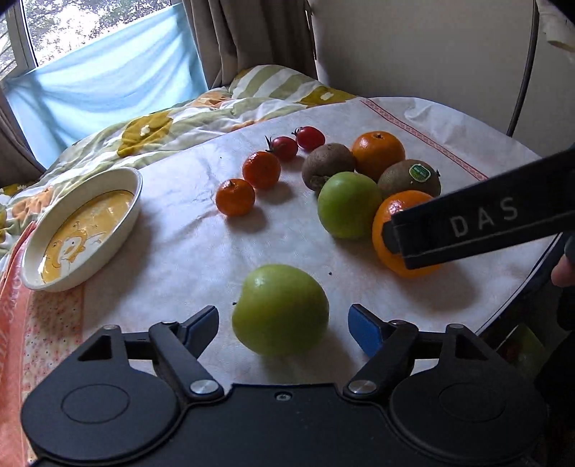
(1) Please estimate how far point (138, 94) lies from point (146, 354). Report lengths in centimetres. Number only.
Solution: 160.3
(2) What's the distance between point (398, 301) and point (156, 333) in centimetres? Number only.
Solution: 15.3
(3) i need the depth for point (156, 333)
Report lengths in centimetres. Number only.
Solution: 9.1
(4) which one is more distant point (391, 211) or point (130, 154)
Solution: point (130, 154)
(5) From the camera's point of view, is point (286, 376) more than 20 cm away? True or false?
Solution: false
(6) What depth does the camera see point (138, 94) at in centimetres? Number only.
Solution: 116.1
